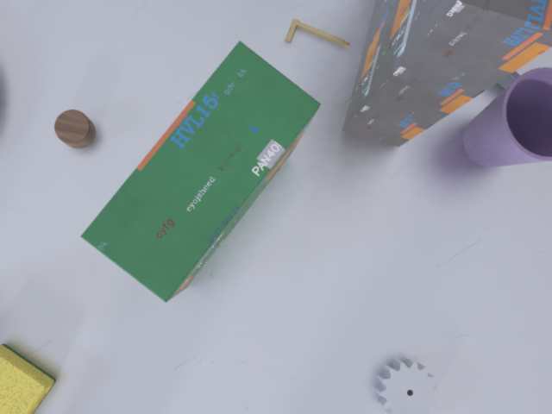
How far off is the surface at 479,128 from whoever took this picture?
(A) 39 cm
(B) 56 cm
B
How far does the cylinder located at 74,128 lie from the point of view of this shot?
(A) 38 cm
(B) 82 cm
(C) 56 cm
C
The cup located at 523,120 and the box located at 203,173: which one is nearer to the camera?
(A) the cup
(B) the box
B
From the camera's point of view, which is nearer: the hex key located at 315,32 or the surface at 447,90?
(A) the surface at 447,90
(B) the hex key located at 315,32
A
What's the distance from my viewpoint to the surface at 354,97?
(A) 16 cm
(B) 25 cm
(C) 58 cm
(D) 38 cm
C
